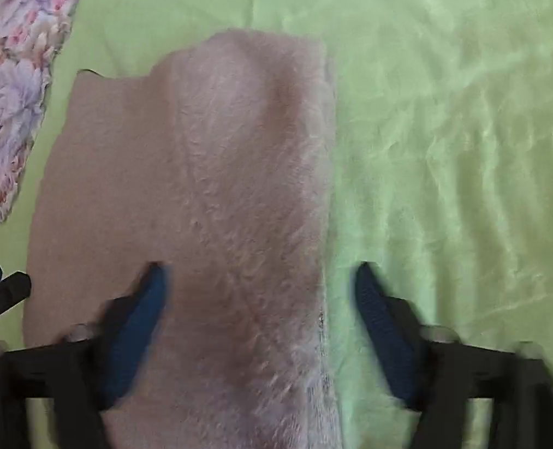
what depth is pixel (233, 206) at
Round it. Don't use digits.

five inches

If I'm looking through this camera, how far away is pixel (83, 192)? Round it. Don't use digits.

seven inches

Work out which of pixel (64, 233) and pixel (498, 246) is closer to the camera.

pixel (498, 246)

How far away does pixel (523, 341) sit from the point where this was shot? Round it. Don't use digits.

four inches

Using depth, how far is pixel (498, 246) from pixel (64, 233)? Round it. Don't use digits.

nine inches

